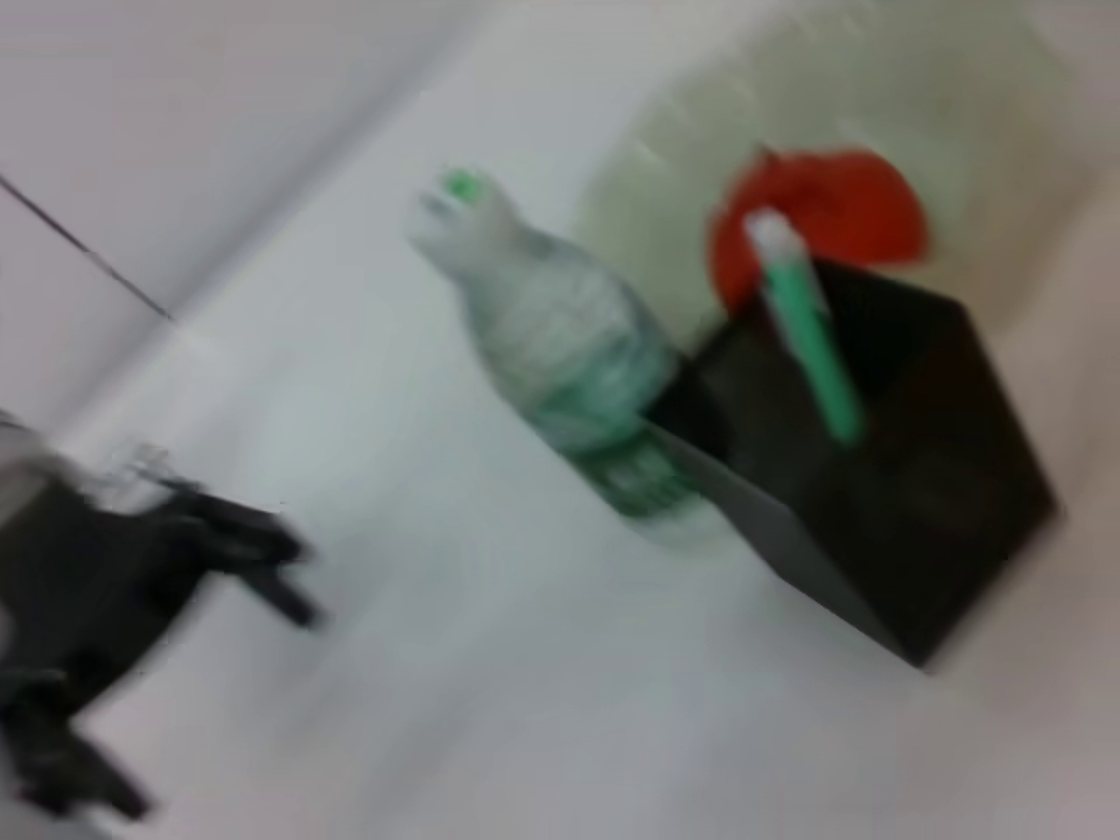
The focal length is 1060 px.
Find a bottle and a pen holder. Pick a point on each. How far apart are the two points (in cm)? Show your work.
Bottle: pixel (569, 345), depth ≈ 34.3 cm
Pen holder: pixel (893, 529), depth ≈ 29.7 cm
Difference across the image ≈ 10.6 cm
Depth difference = 34.3 - 29.7 = 4.6 cm
Distance = sqrt(difference across the image^2 + depth difference^2) = sqrt(10.6^2 + 4.6^2) = 11.6 cm
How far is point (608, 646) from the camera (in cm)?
41.8
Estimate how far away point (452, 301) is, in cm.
65.1
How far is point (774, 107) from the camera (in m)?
0.525
